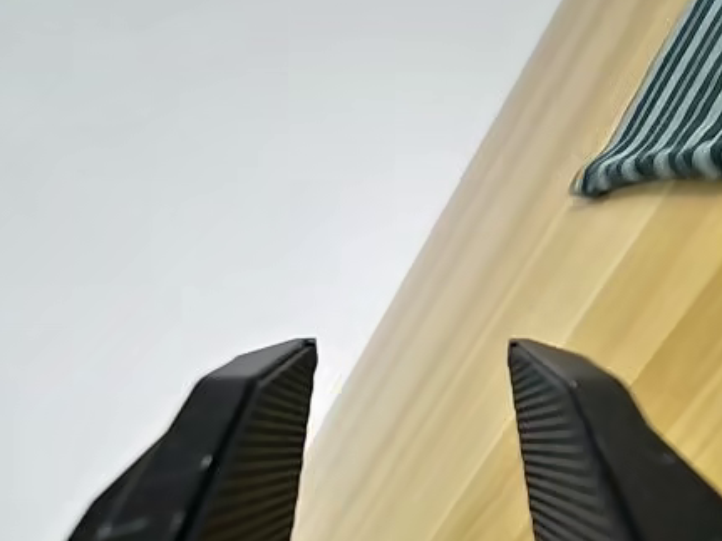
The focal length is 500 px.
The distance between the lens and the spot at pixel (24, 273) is 24 inches.
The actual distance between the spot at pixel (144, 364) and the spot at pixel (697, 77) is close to 25 inches.
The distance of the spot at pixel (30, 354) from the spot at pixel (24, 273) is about 4 inches.
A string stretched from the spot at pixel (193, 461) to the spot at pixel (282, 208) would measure 23 inches.
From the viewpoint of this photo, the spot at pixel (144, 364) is 26 inches away.
